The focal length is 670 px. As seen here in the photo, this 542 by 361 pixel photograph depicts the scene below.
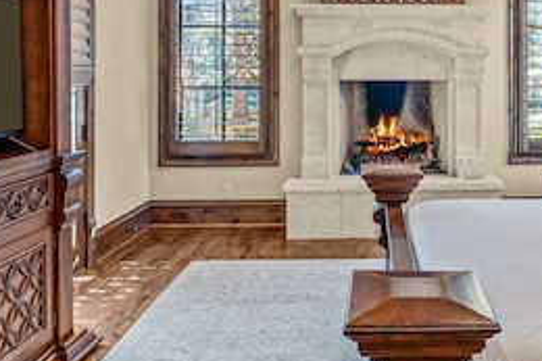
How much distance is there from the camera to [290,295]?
159 inches

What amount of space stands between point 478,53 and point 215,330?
3118 millimetres

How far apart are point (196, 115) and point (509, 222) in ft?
12.5

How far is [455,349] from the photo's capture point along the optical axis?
122 centimetres

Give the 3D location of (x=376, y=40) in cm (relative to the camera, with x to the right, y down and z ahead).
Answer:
(86, -115, 539)

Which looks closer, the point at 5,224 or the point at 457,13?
the point at 5,224

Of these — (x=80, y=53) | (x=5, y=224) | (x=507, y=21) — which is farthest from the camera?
(x=507, y=21)

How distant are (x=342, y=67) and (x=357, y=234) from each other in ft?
4.52

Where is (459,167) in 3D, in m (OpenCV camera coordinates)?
(1.56, -0.09, 5.43)

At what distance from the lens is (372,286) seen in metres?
1.39

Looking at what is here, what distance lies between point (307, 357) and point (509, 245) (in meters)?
1.29

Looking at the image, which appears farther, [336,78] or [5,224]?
[336,78]

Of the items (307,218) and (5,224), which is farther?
(307,218)

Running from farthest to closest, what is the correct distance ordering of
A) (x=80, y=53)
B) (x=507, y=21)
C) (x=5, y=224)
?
(x=507, y=21) > (x=80, y=53) > (x=5, y=224)

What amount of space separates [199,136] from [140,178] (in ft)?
1.86

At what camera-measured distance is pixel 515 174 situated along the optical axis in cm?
555

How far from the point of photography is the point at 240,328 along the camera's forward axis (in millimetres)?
3585

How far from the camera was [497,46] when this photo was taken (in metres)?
5.43

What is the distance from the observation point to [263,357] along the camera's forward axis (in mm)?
3207

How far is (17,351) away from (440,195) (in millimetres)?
3356

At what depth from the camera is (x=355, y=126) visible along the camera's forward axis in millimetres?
5890

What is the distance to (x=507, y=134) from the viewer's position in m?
5.52

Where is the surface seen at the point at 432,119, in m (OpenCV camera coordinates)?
(1.44, -0.53, 5.84)
